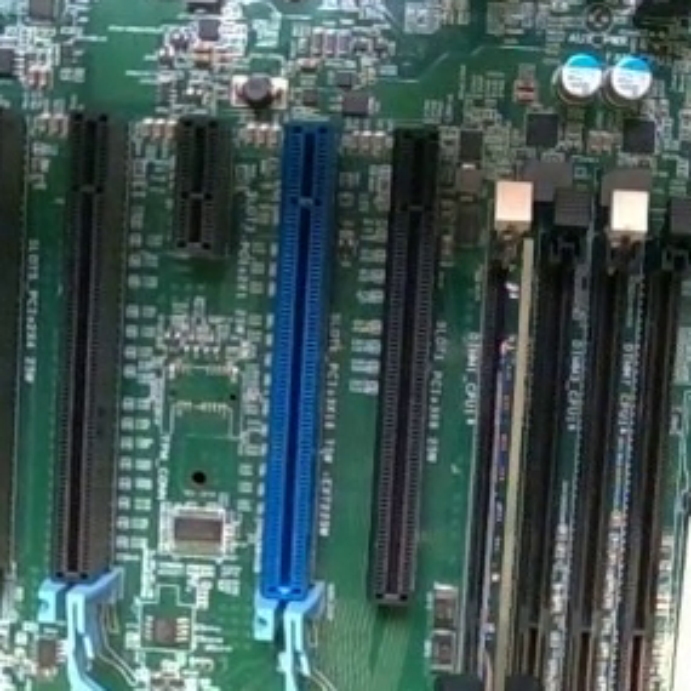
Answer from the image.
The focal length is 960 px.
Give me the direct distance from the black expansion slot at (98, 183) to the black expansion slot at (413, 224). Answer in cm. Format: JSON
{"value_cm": 6.1}
